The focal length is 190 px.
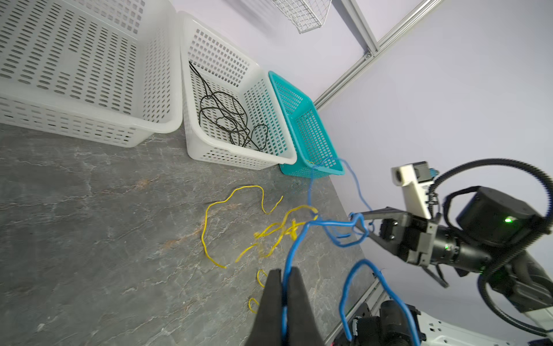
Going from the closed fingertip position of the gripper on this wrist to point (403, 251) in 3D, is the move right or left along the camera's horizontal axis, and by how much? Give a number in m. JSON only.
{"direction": "right", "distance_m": 0.189}

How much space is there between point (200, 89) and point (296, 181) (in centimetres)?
37.3

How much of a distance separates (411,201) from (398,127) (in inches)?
20.82

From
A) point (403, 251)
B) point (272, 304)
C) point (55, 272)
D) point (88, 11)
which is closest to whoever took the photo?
point (272, 304)

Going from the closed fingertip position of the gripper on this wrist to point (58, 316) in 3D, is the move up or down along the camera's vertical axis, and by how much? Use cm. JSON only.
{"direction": "down", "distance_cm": 8.8}

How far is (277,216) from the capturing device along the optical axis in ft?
1.621

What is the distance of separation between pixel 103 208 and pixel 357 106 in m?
0.883

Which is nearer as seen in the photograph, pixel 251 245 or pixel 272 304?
pixel 272 304

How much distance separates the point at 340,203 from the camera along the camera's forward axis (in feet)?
2.611

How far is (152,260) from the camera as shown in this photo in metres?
0.273

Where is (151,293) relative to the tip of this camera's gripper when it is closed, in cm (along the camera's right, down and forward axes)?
(-16.8, 10.1, 16.2)

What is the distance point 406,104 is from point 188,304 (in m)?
0.867

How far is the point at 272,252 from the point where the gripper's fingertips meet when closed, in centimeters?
35.6

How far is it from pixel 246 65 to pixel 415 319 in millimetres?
725

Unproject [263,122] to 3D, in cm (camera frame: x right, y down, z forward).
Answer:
(-4.6, -12.7, 55.7)

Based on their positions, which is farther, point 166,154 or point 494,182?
point 494,182

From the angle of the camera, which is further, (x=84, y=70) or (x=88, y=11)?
(x=88, y=11)

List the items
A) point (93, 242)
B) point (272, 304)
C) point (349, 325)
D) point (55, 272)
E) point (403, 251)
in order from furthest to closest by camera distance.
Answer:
point (349, 325) > point (403, 251) > point (93, 242) > point (55, 272) > point (272, 304)

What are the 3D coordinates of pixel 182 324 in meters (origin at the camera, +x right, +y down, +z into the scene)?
(-0.132, 0.195, 0.263)

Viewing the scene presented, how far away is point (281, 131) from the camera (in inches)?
20.40

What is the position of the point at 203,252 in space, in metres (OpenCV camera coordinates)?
(-0.129, 0.129, 0.325)

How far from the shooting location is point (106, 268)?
0.238 m

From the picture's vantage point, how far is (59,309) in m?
0.201

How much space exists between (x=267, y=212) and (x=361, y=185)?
1.676 ft

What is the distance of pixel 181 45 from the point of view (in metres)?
0.372

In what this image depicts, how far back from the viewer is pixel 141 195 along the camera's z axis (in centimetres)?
30.2

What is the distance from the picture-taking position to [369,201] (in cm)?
79.5
